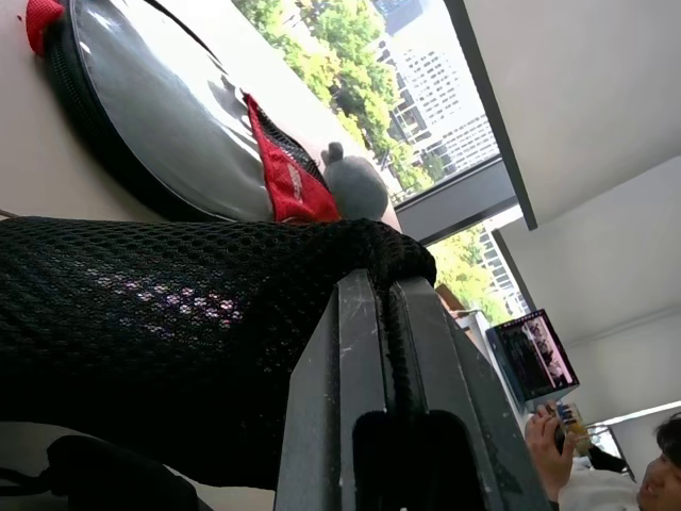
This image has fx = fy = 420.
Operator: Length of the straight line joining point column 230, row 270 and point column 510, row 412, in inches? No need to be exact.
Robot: approx. 3 in
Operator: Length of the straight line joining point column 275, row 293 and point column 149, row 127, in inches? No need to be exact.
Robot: approx. 7 in
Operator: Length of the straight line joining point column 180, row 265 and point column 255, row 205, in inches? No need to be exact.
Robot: approx. 7 in
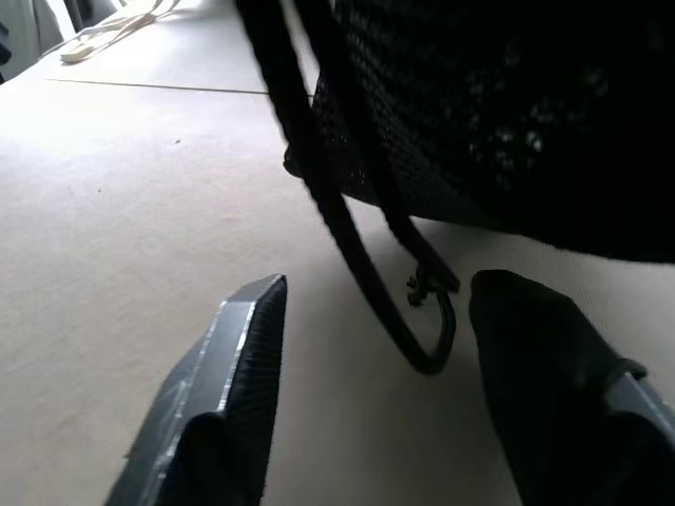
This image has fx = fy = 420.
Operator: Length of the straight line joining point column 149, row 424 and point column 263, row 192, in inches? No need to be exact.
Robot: approx. 6 in
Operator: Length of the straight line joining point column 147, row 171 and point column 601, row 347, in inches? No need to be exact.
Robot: approx. 10 in
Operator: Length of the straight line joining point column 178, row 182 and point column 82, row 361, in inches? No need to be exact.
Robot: approx. 4 in
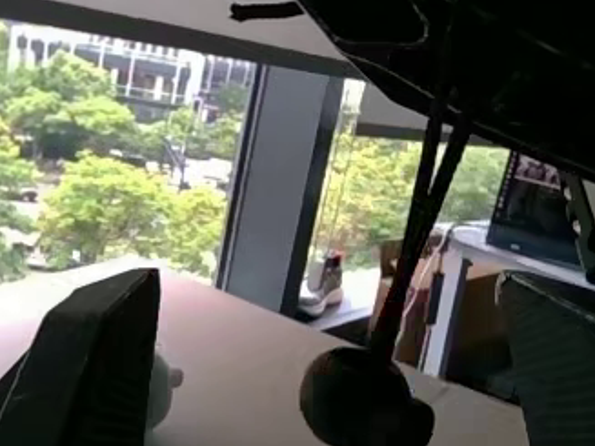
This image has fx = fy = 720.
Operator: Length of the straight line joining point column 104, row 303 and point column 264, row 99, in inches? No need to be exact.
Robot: approx. 38 in
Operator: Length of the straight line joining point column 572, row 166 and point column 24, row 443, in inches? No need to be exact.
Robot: approx. 4 in
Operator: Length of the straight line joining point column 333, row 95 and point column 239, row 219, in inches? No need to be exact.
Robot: approx. 9 in
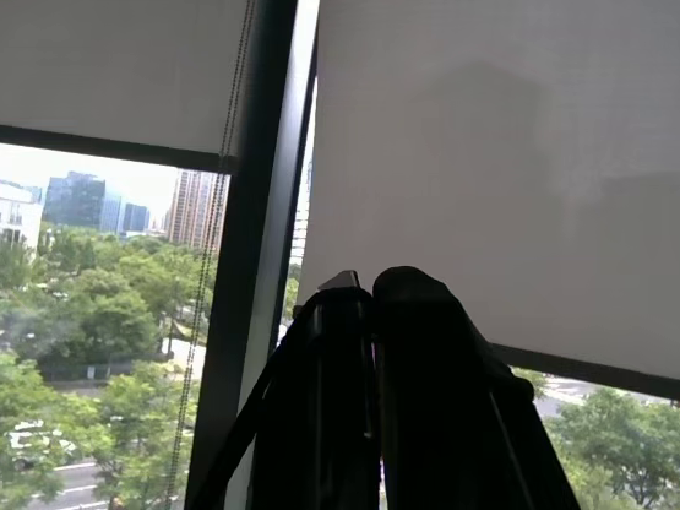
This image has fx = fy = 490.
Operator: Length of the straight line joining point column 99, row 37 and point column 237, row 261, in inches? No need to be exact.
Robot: approx. 13 in
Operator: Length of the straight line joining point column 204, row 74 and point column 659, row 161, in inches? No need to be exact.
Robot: approx. 20 in
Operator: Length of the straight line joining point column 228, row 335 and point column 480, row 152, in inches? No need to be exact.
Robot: approx. 14 in
